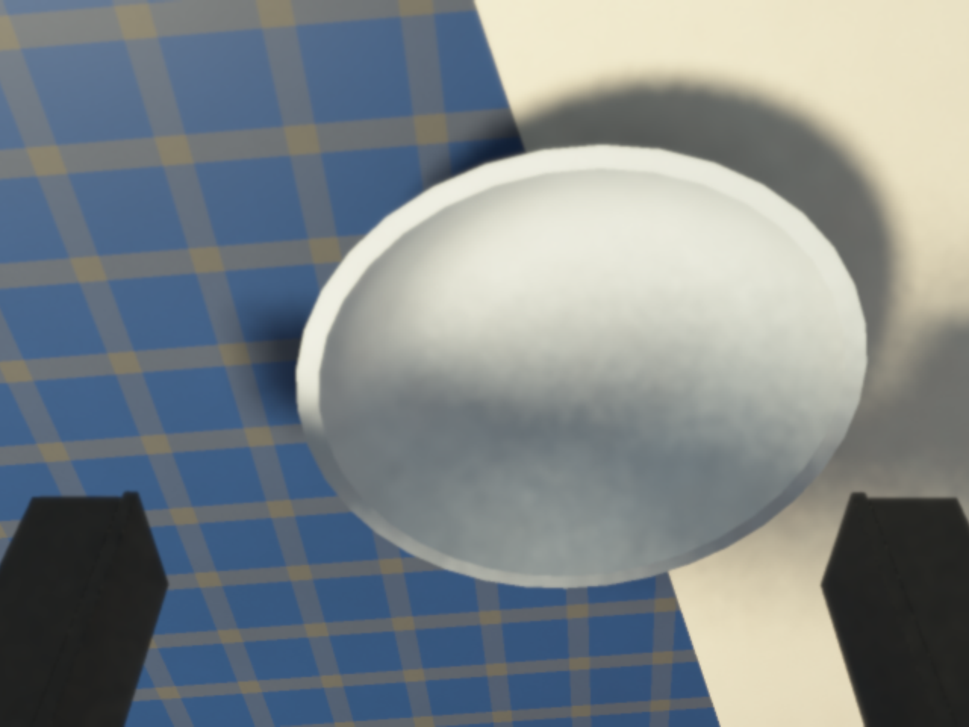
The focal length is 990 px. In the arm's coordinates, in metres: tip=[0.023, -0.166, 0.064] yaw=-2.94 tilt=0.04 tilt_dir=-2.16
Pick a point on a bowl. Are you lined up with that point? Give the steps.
Bowl: at (582, 367)
Going straight down, the gripper lands at: (487, 359)
Offset right in the picture ≈ 0.015 m
Offset up in the picture ≈ -0.002 m
Picture right, in the arm's axes = (cos(yaw), sin(yaw)) = (cos(-2.94), sin(-2.94)) = (-0.980, -0.200)
Picture up, in the arm's axes = (-sin(yaw), cos(yaw)) = (0.200, -0.980)
Move = offset right × picture right + offset up × picture up = 0.015 × (-0.980, -0.200) + (-0.002) × (0.200, -0.980) = (-0.015, -0.001) m
New position = tip + move = (0.023, -0.166) + (-0.015, -0.001) = (0.008, -0.167) m
Distance to move = √((-0.015)² + (-0.001)²) = 0.015 m
Lined up (within 0.02 m)? 0.015 < 0.02, so yes
